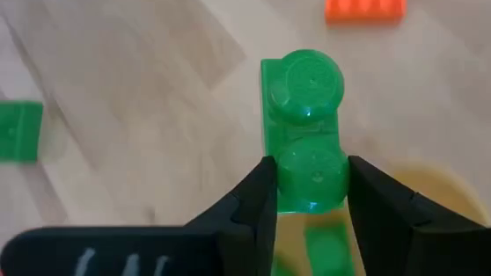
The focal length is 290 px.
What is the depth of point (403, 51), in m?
0.228
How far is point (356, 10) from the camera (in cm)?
22.7
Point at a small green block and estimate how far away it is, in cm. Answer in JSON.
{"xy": [20, 112], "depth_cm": 27.5}
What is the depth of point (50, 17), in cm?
30.9
